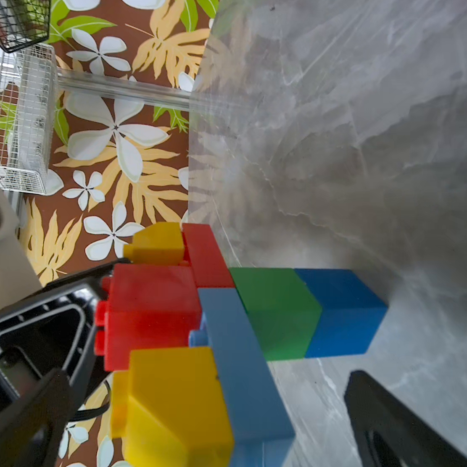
Prompt: You're looking through the wrist camera. How would you move to aim straight at the yellow brick at 156,247?
Response: Left 3.0 centimetres, up 0.5 centimetres

Prompt: distance from camera to the yellow brick at 156,247?
Response: ~16.2 centimetres

